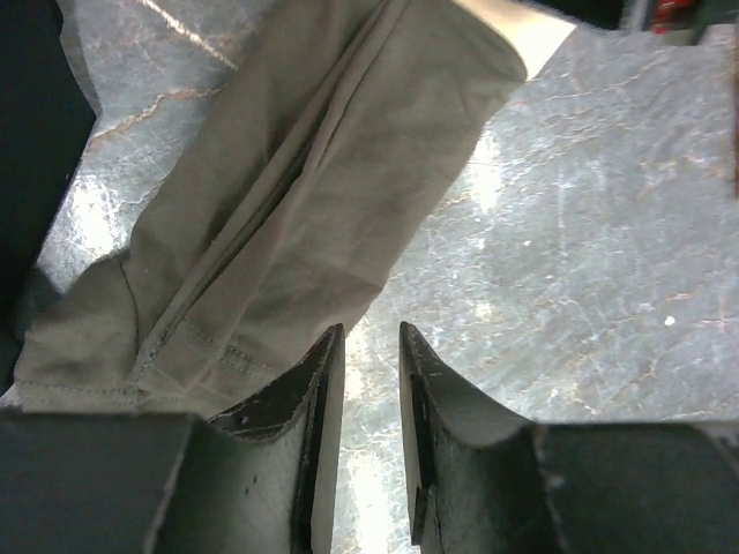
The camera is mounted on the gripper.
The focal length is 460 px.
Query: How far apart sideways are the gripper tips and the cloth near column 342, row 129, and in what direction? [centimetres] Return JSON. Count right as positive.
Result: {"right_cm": -1.1}
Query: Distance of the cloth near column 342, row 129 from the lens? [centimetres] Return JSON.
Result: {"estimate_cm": 16.9}
